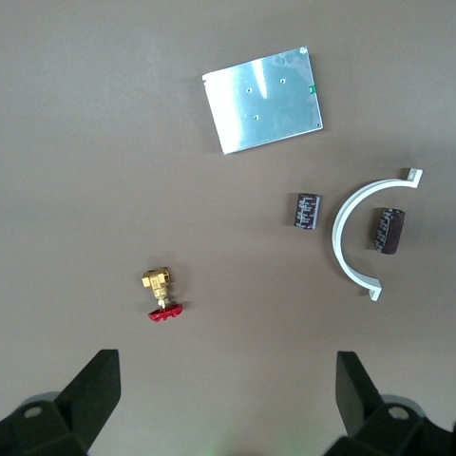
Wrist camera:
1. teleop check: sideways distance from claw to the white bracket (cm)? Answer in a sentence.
Seen from the wrist camera, the white bracket is offset from the fingertips by 18.7 cm to the right.
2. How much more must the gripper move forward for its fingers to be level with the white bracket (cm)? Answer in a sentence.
Measured along the approach axis, the fingertips are short of the white bracket by 37.2 cm.
